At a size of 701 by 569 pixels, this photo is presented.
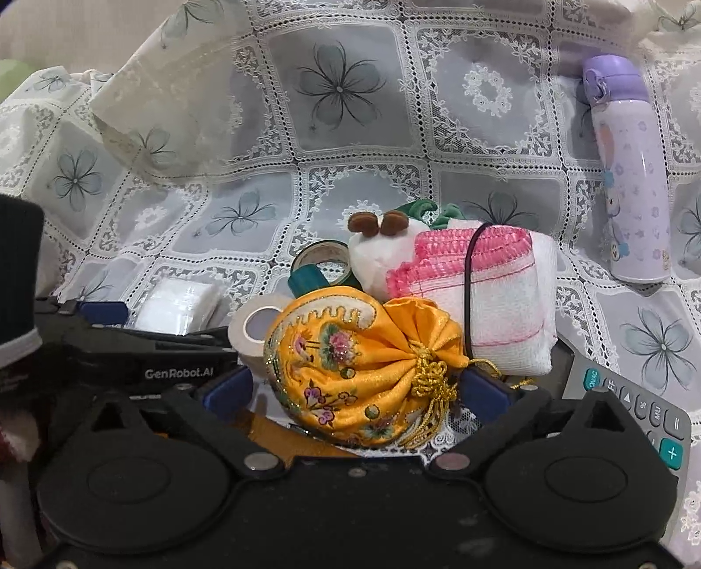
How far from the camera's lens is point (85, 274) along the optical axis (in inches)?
10.15

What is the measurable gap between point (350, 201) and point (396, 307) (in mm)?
184

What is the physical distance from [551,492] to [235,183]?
36.0 cm

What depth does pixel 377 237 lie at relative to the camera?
18.3cm

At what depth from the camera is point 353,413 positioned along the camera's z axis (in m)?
0.131

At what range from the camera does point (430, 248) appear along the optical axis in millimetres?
165

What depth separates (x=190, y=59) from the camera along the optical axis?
0.217 meters

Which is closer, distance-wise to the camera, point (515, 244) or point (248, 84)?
point (515, 244)

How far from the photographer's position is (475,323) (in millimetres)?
141

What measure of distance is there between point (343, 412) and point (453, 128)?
0.693ft

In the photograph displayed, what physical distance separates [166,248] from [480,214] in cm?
29.8

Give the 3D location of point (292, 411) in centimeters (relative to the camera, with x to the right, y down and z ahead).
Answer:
(-3.0, 5.5, 13.9)

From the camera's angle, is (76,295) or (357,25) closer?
(357,25)

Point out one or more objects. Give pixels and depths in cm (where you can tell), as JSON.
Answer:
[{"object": "calculator", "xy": [635, 407]}, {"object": "embroidered yellow pouch", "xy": [355, 372], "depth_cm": 13.1}, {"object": "pink-and-white folded cloth", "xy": [478, 302], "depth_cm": 14.1}, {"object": "purple bottle", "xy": [631, 175]}]

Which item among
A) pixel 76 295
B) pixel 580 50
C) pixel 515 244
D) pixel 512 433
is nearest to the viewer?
pixel 512 433

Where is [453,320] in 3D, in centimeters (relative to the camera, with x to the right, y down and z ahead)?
(4.2, 1.3, 14.1)

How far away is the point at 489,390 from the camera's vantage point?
0.099 meters

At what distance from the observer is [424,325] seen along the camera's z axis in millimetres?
137
